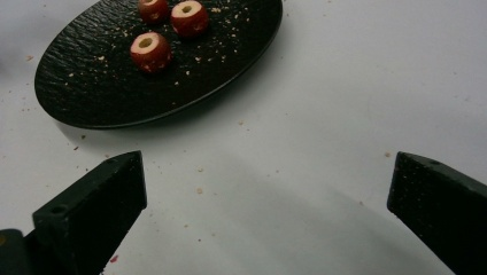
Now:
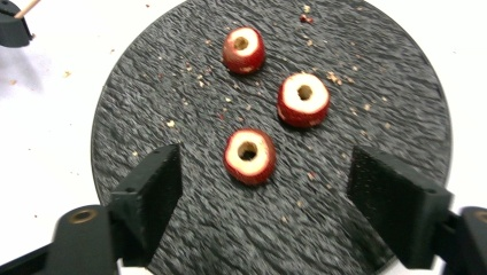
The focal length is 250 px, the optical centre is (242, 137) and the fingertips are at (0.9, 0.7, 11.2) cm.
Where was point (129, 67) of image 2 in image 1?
[72, 31]
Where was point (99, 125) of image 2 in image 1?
[44, 62]
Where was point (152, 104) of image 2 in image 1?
[88, 51]
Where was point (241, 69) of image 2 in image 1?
[151, 17]
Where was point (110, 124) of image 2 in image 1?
[53, 62]
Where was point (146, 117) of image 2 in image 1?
[82, 57]
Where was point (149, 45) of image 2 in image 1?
[88, 19]
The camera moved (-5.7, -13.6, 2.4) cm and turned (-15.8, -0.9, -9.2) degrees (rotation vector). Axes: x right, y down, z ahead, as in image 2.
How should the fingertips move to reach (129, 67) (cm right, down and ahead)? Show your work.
Match in image 1: (72, 31)
Lens distortion: small
With the camera's turn undone = (72, 31) rotated by (15.8, 0.9, 9.2) degrees = (73, -95)
Shift in y = -95 - 67 = -162 px
Pixels from centre = -95 - 137 = -232 px
Depth = (focal length · move down - pixels from centre · move ahead) / shift = (250 · (-13.6) - (-232) · 2.4) / (-162) = (-3400 - (-556.8)) / (-162) = -2843.2 / (-162) = 17.6 cm
Right of the camera = (x - centre x) · depth / focal length = (129 - 242) · 17.6 / 250 = -8.0 cm
Down from the camera = (y - centre y) · depth / focal length = (67 - 137) · 17.6 / 250 = -4.9 cm
Offset = (right, down, depth) - fingertips = (-8.0, -4.9, 17.6) - (0.9, 0.7, 11.2) = (-8.9, -5.6, 6.4) cm
Is that point where the fingertips would close? no
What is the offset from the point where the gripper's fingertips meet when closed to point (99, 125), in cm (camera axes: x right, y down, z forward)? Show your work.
Match in image 1: (44, 62)
Lens distortion: small
With the camera's turn undone = (44, 62) rotated by (15.8, 0.9, 9.2) degrees = (43, -58)
Shift in y = -58 - 125 = -183 px
Pixels from centre = -58 - 137 = -195 px
Depth = (focal length · move down - pixels from centre · move ahead) / shift = (250 · (-13.6) - (-195) · 2.4) / (-183) = (-3400 - (-468)) / (-183) = -2932 / (-183) = 16.0 cm
Right of the camera ≈ -9.3 cm
Down from the camera ≈ -0.7 cm
Offset = (right, down, depth) - fingertips = (-9.3, -0.7, 16.0) - (0.9, 0.7, 11.2) = (-10.2, -1.4, 4.8) cm
Is that point where the fingertips would close? no
